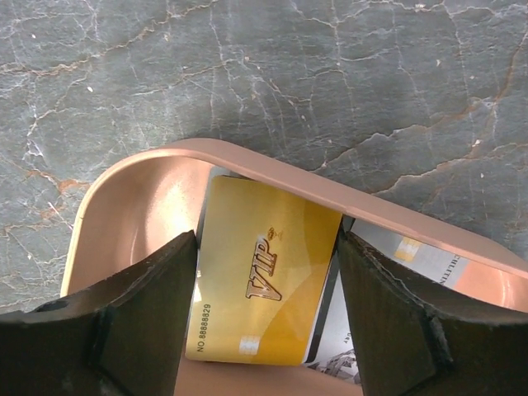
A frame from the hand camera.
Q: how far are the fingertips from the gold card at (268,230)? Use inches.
0.4 in
